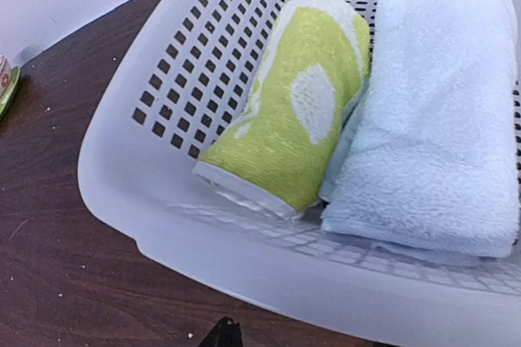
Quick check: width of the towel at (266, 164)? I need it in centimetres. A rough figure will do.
Roughly 5 cm
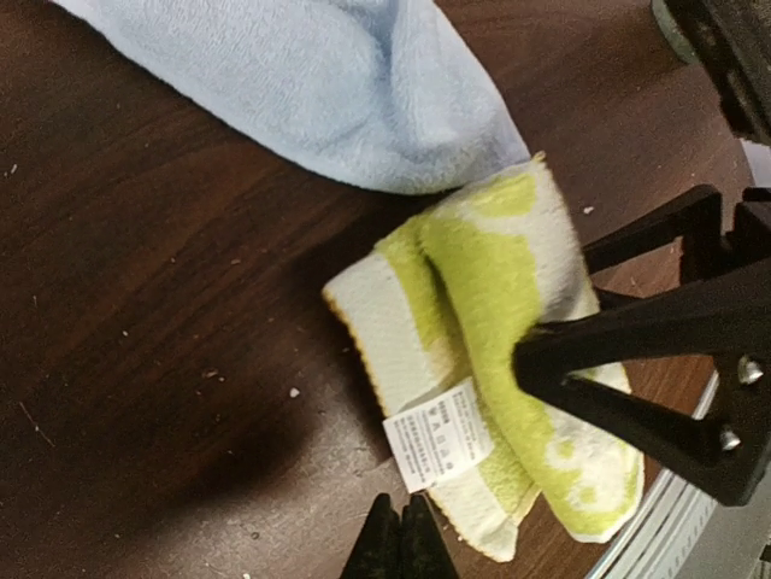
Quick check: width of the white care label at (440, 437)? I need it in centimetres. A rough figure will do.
Roughly 3 cm
